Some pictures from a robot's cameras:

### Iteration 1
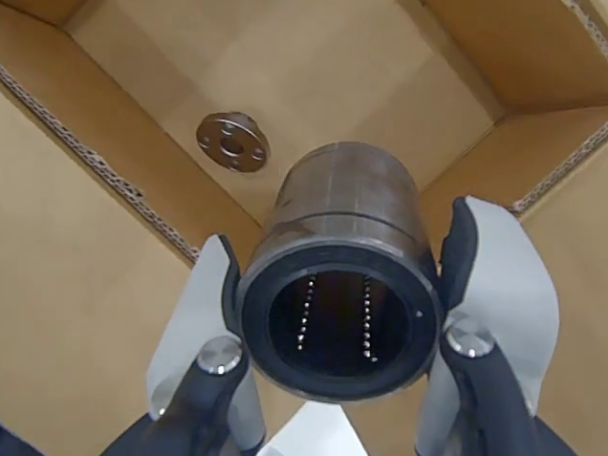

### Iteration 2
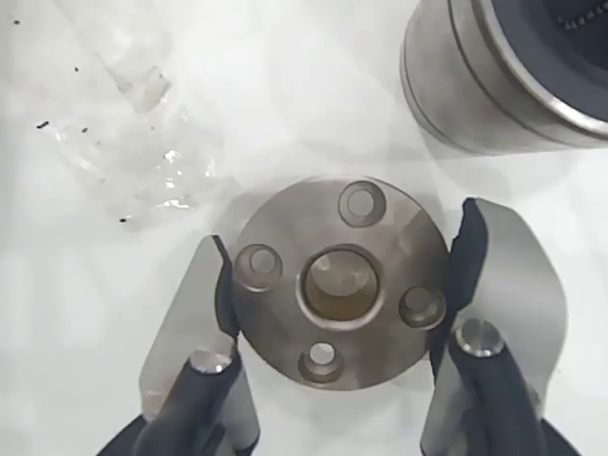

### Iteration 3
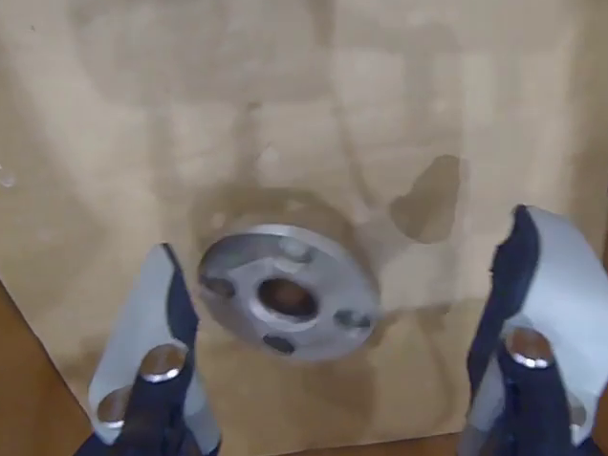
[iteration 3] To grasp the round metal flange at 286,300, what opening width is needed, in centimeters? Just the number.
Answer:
6.1
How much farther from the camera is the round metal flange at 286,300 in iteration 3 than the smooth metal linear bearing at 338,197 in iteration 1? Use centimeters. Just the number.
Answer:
4.1
